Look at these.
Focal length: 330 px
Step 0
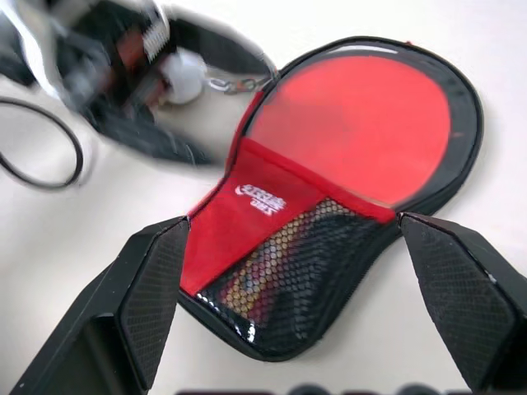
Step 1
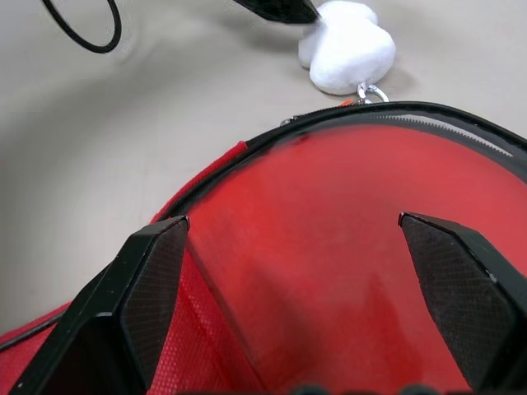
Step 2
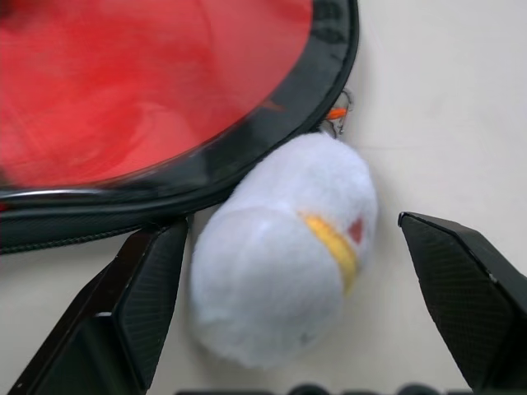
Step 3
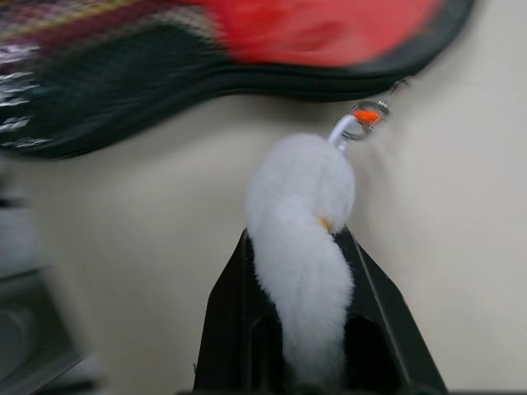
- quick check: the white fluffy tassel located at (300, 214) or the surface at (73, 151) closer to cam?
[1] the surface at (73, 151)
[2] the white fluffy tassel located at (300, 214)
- 2
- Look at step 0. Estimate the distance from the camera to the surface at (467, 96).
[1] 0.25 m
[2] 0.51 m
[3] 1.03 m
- 1
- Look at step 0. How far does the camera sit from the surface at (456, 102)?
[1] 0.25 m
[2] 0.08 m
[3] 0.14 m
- 1
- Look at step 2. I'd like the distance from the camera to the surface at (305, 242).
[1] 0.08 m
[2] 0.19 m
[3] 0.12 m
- 1
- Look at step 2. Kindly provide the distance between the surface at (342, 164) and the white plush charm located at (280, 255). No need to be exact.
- 0.04 m
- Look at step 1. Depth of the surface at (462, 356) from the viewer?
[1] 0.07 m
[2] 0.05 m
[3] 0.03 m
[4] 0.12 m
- 1
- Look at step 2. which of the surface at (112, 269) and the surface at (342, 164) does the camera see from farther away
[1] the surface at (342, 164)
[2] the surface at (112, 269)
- 1
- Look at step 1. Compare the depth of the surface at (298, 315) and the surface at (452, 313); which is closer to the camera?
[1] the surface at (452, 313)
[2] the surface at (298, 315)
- 1
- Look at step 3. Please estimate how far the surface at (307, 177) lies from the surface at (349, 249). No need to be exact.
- 0.02 m
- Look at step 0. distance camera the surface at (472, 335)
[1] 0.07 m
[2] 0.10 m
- 1
